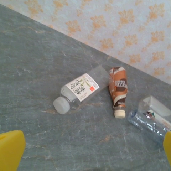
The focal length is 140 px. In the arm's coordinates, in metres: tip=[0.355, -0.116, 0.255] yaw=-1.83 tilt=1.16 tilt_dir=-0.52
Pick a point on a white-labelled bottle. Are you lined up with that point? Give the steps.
White-labelled bottle: pixel (78, 90)
Going straight down, the gripper lands at: (31, 169)
Error right in the picture ≈ 0.062 m
Error up in the picture ≈ 0.169 m
Picture right, in the arm's axes = (cos(yaw), sin(yaw)) = (cos(-1.83), sin(-1.83)) = (-0.256, -0.967)
Picture up, in the arm's axes = (-sin(yaw), cos(yaw)) = (0.967, -0.256)
Move = error right * picture right + error up * picture up = 0.062 * (-0.256, -0.967) + 0.169 * (0.967, -0.256) = (0.148, -0.103) m
Goal = tip + move = (0.355, -0.116) + (0.148, -0.103) = (0.503, -0.219) m
Length of the move = sqrt(0.148^2 + (-0.103)^2) = 0.180 m
Lined up (within 0.02 m)? 0.180 >= 0.02, so no
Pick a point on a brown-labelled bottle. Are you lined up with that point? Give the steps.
Brown-labelled bottle: pixel (118, 89)
Going straight down, the gripper lands at: (31, 169)
Error right in the picture ≈ 0.194 m
Error up in the picture ≈ 0.218 m
Picture right, in the arm's axes = (cos(yaw), sin(yaw)) = (cos(-1.83), sin(-1.83)) = (-0.256, -0.967)
Picture up, in the arm's axes = (-sin(yaw), cos(yaw)) = (0.967, -0.256)
Move = error right * picture right + error up * picture up = 0.194 * (-0.256, -0.967) + 0.218 * (0.967, -0.256) = (0.161, -0.243) m
Goal = tip + move = (0.355, -0.116) + (0.161, -0.243) = (0.516, -0.359) m
Length of the move = sqrt(0.161^2 + (-0.243)^2) = 0.291 m
Lined up (within 0.02 m)? 0.291 >= 0.02, so no
